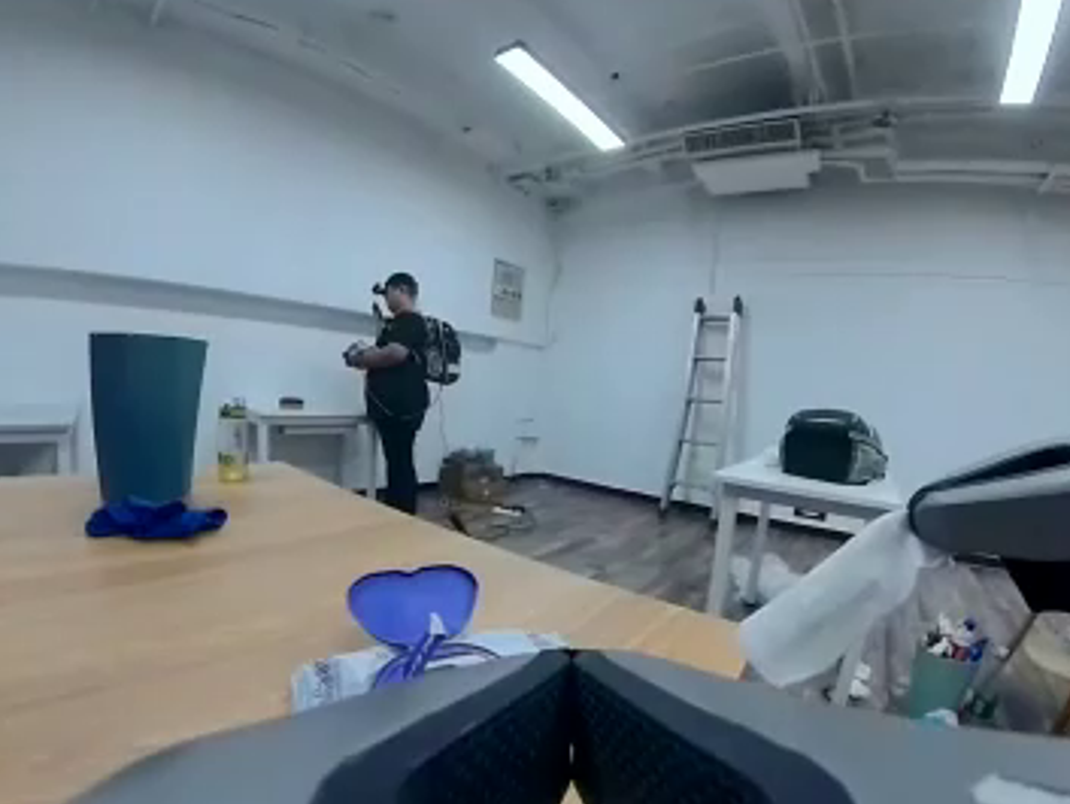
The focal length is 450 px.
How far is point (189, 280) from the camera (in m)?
2.185
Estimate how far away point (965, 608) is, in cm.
195.6
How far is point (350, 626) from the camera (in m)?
0.390
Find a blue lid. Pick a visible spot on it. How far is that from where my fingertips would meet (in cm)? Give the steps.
Where the fingertips would meet: at (595, 636), depth: about 11.0 cm
Blue lid: at (392, 605), depth: about 34.7 cm
Forward = object depth - fingertip depth = 34.7 - 11.0 = 23.7 cm
Right of the fingertips: about -14.9 cm
Down from the fingertips: about 9.3 cm
Straight-line distance = sqrt(forward^2 + right^2 + down^2) = sqrt(23.7^2 + (-14.9)^2 + 9.3^2) = 29.5 cm
